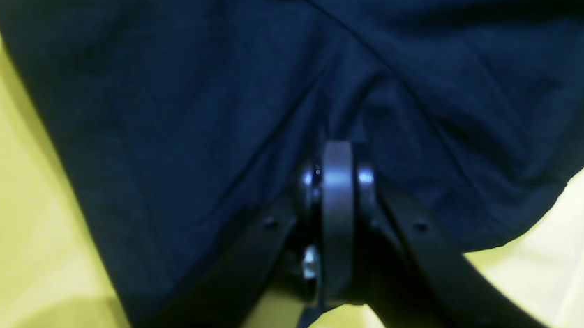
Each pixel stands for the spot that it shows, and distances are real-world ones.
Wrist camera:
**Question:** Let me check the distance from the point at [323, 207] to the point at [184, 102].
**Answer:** 11.1 cm.

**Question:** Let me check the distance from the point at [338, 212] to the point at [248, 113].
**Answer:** 11.1 cm.

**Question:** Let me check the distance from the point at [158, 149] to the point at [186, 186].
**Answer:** 1.9 cm.

